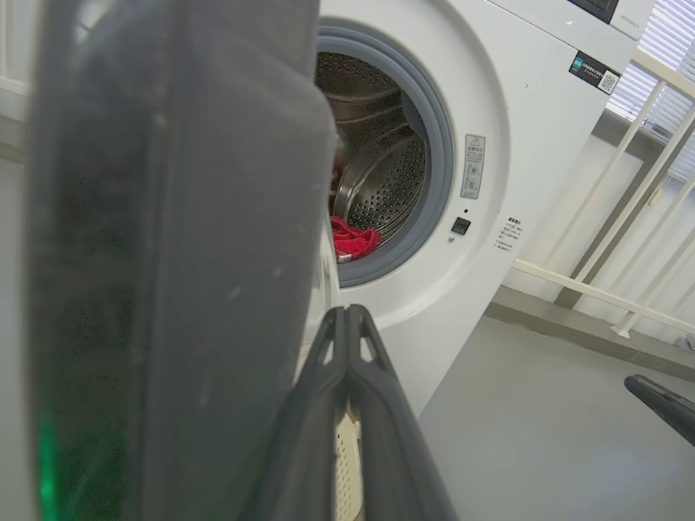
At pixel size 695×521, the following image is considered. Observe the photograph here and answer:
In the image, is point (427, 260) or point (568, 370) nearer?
point (427, 260)

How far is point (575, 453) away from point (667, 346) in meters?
0.98

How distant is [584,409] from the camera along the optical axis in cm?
100.7

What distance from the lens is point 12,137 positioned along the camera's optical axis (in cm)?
99.4

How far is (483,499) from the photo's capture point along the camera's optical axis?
0.63 m

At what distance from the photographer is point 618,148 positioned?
1085 millimetres

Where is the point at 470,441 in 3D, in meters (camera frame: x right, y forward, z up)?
(0.265, 0.754, -0.392)

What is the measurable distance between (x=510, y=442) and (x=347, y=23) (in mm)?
873

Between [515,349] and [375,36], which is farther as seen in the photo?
[515,349]

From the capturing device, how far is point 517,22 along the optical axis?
0.36 meters

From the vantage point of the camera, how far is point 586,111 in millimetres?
400

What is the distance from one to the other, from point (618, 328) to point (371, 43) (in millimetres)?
1599

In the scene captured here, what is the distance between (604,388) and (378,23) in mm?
1325

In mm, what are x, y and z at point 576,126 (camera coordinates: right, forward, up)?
(276, 407, 161)

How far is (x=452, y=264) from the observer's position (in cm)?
49.9

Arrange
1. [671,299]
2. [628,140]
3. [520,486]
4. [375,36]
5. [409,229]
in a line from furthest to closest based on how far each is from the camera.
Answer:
[671,299]
[628,140]
[520,486]
[409,229]
[375,36]

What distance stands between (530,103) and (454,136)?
92 millimetres

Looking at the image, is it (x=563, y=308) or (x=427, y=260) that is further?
(x=563, y=308)

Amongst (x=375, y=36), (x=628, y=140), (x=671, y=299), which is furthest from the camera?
(x=671, y=299)

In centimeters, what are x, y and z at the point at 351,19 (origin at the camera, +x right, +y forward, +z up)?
(0.4, 35.4, 24.9)

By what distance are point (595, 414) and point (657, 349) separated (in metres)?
0.65

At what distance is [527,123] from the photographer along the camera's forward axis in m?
0.41

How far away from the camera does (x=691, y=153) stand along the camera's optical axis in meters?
1.12
